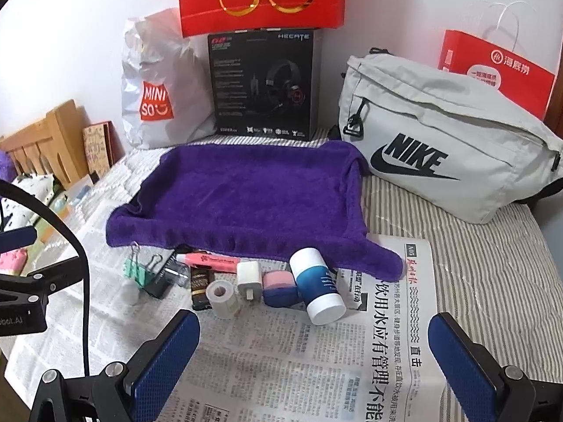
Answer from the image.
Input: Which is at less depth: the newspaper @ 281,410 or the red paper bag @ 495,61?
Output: newspaper
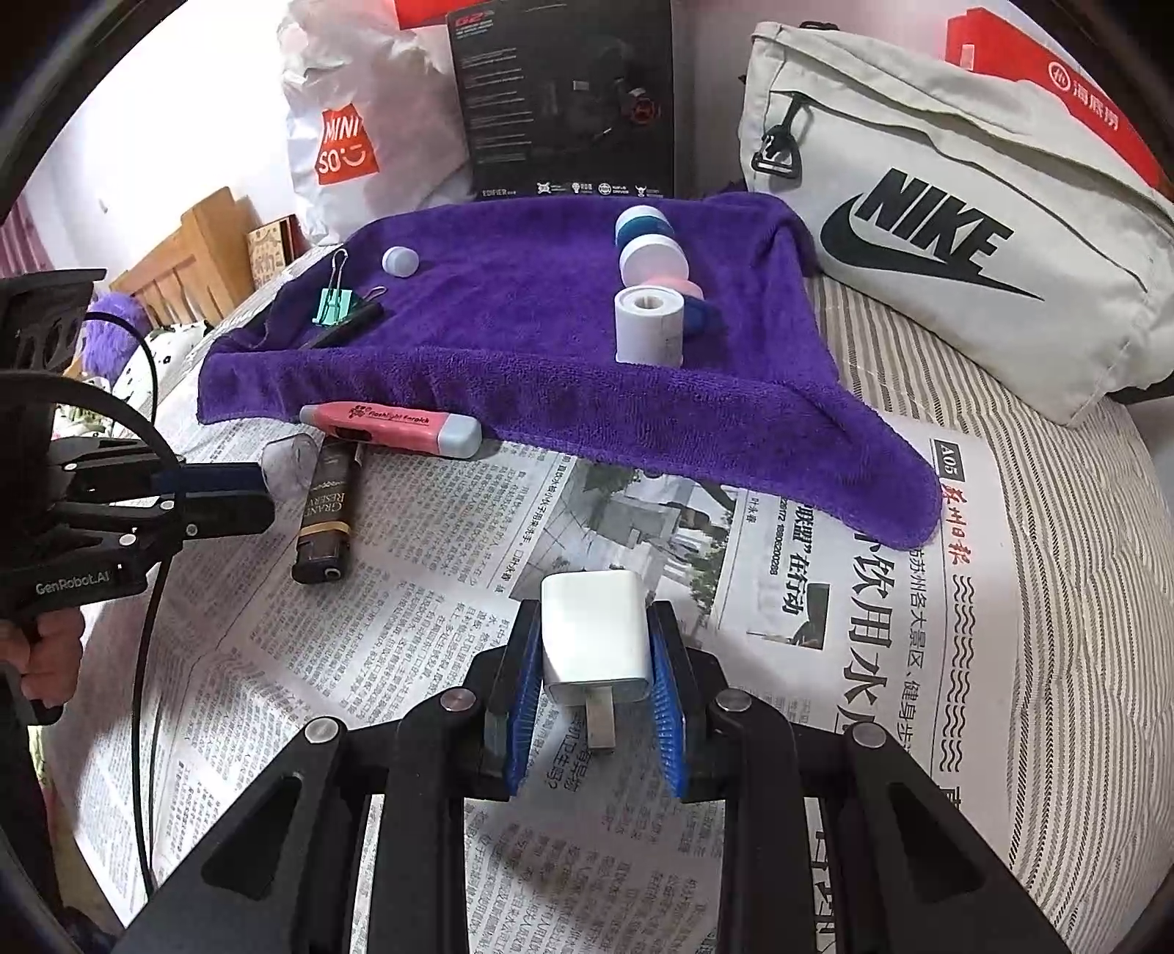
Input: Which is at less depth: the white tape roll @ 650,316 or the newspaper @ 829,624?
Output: newspaper
